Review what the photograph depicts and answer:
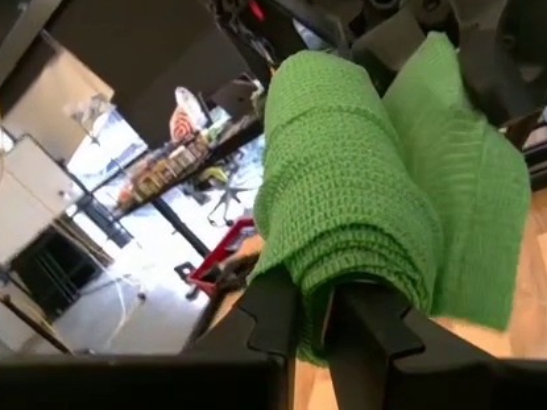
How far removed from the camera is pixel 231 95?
236.3cm

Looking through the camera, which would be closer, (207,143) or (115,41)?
(207,143)

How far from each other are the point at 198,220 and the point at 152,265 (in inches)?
30.05

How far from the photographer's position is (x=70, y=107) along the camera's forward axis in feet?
12.99

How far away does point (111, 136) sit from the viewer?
4009 millimetres

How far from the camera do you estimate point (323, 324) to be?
0.307 ft

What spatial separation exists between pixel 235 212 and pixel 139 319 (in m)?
1.20

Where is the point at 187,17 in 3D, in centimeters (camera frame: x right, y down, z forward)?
(-64.1, -139.5, 313.3)

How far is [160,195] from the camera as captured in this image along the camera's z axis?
8.209 ft

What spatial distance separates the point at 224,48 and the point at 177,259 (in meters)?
1.84

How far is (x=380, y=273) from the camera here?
8.9 centimetres

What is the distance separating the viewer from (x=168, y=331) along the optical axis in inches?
114.19

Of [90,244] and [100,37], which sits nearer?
[100,37]

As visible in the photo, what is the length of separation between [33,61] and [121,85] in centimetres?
91.2

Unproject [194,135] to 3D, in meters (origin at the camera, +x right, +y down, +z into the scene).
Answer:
(-0.481, -0.423, 2.567)

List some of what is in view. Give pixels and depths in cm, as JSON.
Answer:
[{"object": "bandage", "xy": [364, 183], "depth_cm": 10.2}]

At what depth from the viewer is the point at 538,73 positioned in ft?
0.55

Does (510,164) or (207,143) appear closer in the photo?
(510,164)
